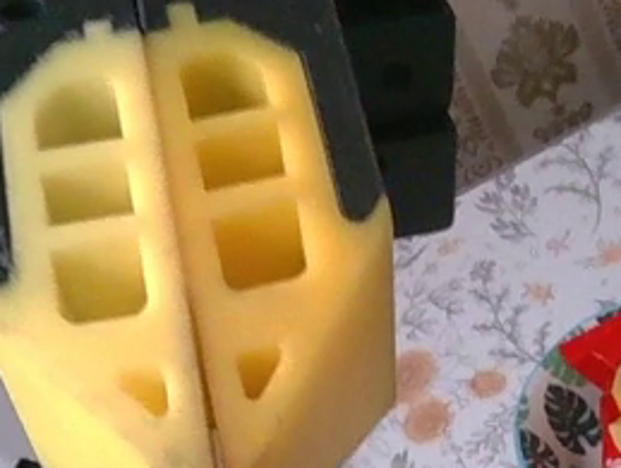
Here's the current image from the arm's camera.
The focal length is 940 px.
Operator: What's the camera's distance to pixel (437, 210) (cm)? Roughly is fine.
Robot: ~18 centimeters
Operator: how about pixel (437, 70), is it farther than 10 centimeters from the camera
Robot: yep
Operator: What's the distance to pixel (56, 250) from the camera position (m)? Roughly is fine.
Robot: ~0.11 meters
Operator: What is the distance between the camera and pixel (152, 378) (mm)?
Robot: ~101 millimeters
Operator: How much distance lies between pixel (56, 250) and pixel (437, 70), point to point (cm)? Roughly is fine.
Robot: ~8 centimeters
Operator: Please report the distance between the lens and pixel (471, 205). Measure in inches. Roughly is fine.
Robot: ~25 inches
